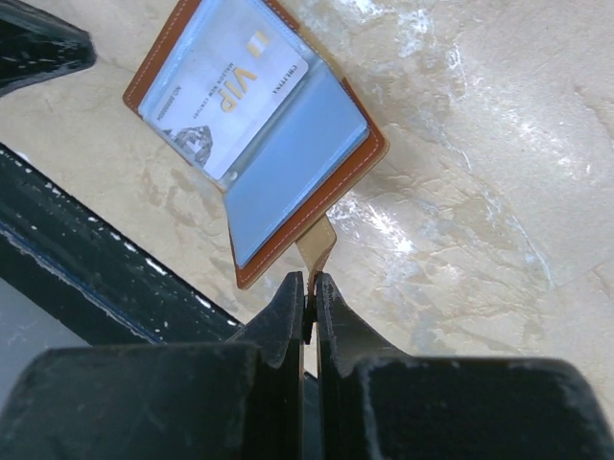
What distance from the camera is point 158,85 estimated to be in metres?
0.211

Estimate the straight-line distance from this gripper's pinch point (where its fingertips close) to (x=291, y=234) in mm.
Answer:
28

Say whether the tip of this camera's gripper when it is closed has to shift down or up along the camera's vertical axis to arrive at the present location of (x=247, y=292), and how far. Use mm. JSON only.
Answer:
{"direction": "down", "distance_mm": 22}

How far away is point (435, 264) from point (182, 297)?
179mm

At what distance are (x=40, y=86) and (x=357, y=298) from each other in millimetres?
248

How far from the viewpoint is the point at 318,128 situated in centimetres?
17.3

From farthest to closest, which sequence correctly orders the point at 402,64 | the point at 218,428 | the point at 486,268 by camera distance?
the point at 486,268, the point at 402,64, the point at 218,428

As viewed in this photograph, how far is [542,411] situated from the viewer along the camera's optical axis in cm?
3.0

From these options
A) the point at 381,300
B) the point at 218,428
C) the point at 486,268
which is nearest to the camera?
the point at 218,428

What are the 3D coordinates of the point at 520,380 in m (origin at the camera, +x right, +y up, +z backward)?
(0.017, -0.012, -0.032)

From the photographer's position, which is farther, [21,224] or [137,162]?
[21,224]

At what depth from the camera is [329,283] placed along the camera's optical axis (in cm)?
12.9

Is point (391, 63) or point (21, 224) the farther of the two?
point (21, 224)

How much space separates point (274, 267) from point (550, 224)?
0.162 m

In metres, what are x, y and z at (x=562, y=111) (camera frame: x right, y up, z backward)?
(0.118, 0.059, -0.178)

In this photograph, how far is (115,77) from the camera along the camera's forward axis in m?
0.228

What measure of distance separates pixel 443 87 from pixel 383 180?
56 mm

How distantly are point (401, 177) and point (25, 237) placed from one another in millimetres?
288

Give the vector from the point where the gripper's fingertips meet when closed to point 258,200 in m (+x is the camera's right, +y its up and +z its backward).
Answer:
(-0.027, 0.035, -0.039)

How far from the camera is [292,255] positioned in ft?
0.800

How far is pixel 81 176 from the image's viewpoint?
10.35 inches

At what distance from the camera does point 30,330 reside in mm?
328

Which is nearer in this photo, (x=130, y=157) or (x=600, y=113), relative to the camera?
(x=600, y=113)

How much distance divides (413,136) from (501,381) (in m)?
0.183

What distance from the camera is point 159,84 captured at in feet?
0.691

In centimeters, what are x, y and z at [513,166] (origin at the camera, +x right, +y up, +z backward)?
(10.2, 3.6, -19.2)

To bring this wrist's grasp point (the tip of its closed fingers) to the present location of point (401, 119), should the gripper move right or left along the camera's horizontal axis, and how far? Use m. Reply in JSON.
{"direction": "right", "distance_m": 0.047}
